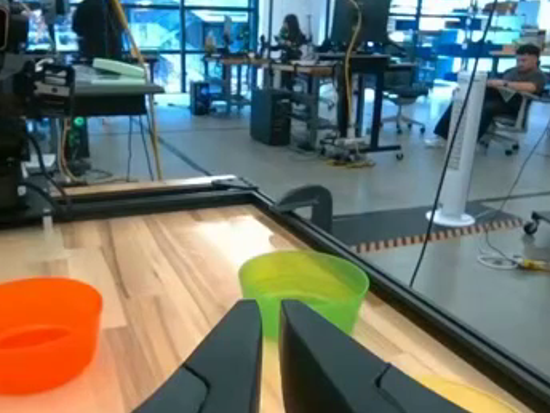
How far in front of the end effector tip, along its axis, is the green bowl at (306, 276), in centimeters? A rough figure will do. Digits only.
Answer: 38
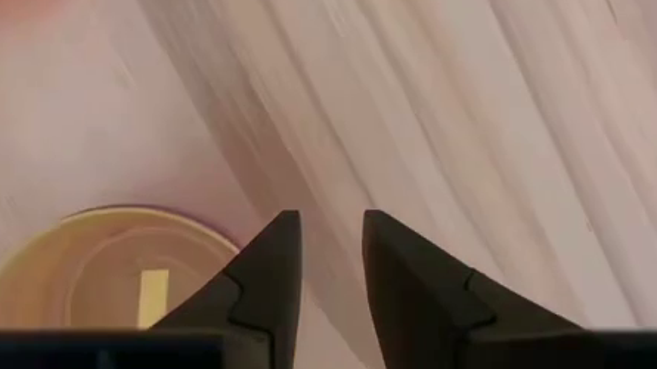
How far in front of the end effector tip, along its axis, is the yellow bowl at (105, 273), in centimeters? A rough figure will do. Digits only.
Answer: 9
